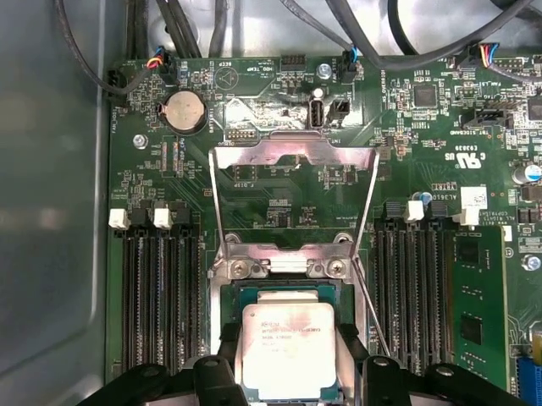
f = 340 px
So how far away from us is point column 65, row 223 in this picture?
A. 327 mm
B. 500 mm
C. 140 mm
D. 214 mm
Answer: C. 140 mm
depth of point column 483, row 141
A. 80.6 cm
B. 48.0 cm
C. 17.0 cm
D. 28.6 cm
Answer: C. 17.0 cm
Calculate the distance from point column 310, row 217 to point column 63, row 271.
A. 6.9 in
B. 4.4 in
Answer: B. 4.4 in
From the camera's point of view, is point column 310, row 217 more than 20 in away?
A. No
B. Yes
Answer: A. No
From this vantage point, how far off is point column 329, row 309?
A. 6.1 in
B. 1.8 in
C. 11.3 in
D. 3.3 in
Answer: A. 6.1 in
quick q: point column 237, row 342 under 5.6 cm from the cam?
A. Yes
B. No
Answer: B. No
